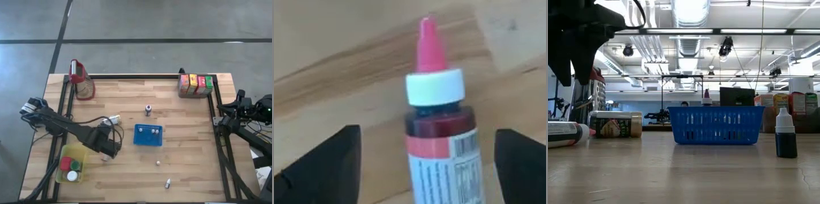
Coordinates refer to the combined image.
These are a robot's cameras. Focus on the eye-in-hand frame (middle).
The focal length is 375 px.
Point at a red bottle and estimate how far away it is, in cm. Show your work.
Location: (444, 183)
Edges: (406, 148), (477, 140)
Size in the image = √((477 - 406)² + (148 - 140)²) = 71 px
Physical size ≈ 3.4 cm
Distance from the camera = focal length · physical size / size in the image = 375 · 3.4 / 71 = 18.0 cm
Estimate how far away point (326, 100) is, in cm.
20.3
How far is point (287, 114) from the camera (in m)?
0.204
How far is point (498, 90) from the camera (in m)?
0.199
